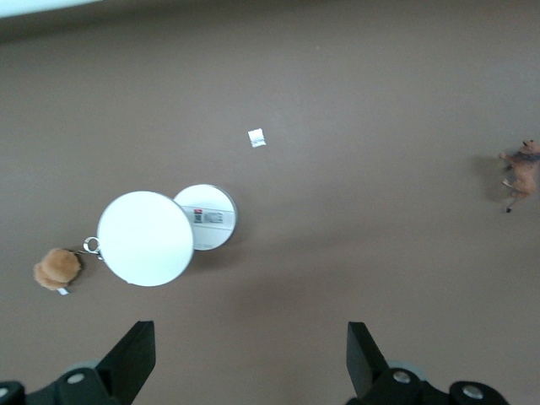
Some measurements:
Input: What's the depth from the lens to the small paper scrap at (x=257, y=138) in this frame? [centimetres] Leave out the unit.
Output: 59
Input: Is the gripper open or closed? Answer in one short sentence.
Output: The gripper is open.
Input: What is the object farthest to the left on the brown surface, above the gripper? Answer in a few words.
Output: A fluffy orange-brown pom-pom
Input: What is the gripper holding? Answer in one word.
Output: Nothing
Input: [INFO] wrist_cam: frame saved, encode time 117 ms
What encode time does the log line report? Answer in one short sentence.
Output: The log line reports an encode time of 117 ms.
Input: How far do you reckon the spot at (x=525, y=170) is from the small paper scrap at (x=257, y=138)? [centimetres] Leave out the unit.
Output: 48
